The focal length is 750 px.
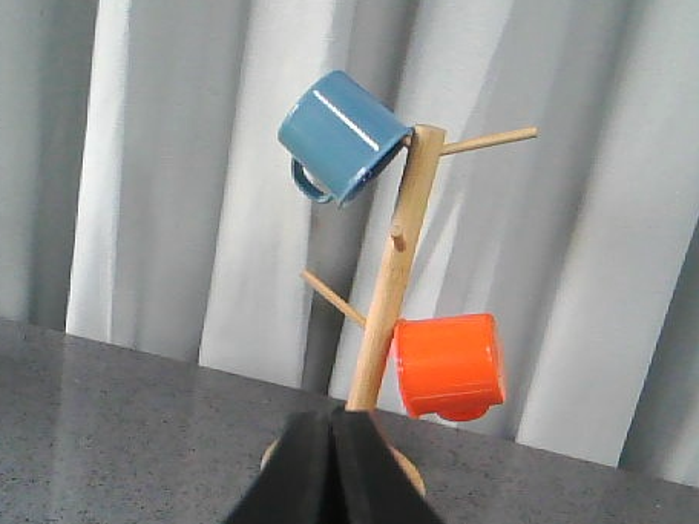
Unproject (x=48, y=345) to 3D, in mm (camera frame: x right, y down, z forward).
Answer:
(-280, 78, 696)

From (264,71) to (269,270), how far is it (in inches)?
6.90

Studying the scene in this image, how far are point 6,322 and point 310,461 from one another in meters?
0.71

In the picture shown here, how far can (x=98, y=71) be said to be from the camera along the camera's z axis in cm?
64.7

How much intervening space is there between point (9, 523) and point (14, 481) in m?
0.04

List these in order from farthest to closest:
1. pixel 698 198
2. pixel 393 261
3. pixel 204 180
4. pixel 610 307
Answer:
pixel 204 180, pixel 610 307, pixel 698 198, pixel 393 261

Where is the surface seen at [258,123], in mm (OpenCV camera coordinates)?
(-79, -120, 657)

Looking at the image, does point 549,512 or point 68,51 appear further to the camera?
point 68,51

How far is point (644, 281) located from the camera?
635 millimetres

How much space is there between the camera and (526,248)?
0.67 metres

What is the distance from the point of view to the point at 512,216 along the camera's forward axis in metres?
0.65

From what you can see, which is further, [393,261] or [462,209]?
[462,209]

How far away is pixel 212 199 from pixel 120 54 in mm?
148

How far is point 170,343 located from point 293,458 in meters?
0.67

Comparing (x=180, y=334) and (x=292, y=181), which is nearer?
(x=292, y=181)

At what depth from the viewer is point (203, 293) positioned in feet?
2.40

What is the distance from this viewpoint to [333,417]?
0.355ft

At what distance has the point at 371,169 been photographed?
0.50 meters

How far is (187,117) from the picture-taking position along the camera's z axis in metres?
0.68

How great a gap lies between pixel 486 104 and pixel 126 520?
409 millimetres

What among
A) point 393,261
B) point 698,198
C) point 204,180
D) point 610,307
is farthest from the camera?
point 204,180

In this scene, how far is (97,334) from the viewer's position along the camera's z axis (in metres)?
0.73

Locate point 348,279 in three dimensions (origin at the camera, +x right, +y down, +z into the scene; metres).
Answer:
(-0.001, 0.017, 0.706)
